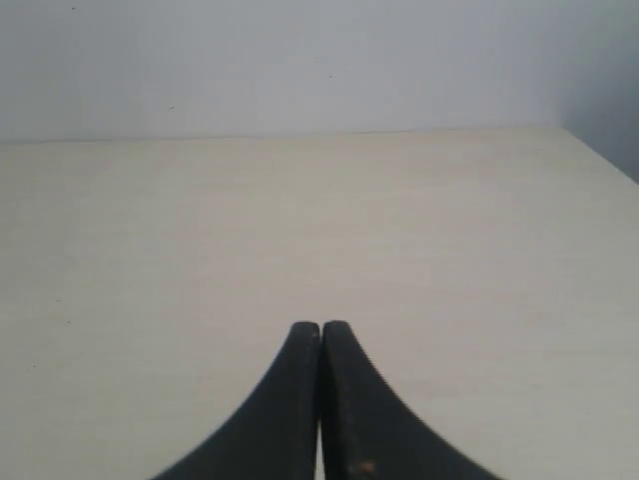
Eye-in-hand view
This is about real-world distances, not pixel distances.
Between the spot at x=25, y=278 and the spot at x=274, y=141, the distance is 34.0cm.
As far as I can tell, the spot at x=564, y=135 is 66.5cm from the camera.
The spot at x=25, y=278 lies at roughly 42.1cm from the camera.
